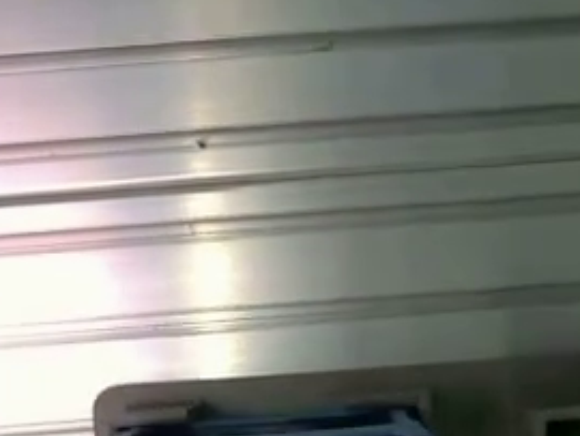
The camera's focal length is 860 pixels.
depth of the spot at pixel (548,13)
Its depth is about 38.3 centimetres.
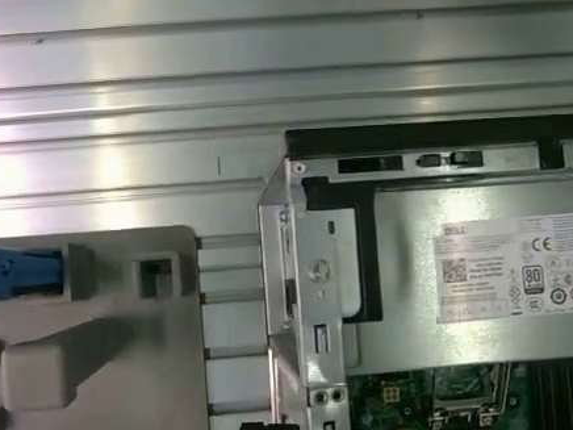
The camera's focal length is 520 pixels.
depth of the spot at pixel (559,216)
Its depth is about 23.5 centimetres.
